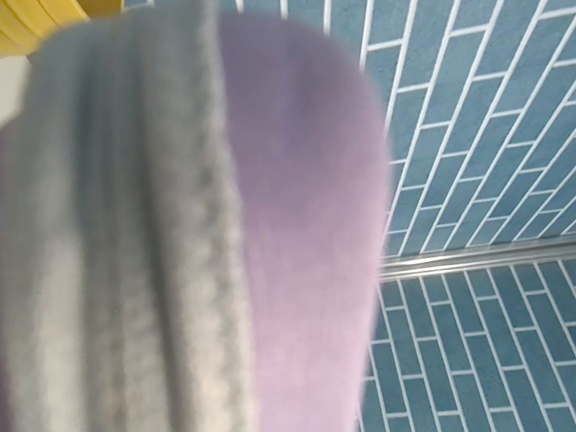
1. What's the distance from my viewpoint to pixel (371, 19)? (Unit: mm) Number only.
457
2. I need to know: is pixel (489, 167) nearer the camera than pixel (482, 215) is?
Yes.
3. Estimate, in the real 3D scene, the distance from pixel (28, 41) to pixel (371, 19). (Unit: mm) Number only.
369
4. Check which of pixel (461, 304) and pixel (28, 41) is farther from the camera.
pixel (461, 304)
5. What depth does the camera see pixel (379, 390) at? (Unit: mm) Number only.
776
6. From this vantage point, how far off is pixel (459, 60)? (Unit: mm) Number only.
522
7. What distance separates pixel (459, 60) from pixel (461, 304)? (Unit: mm) Number only.
476
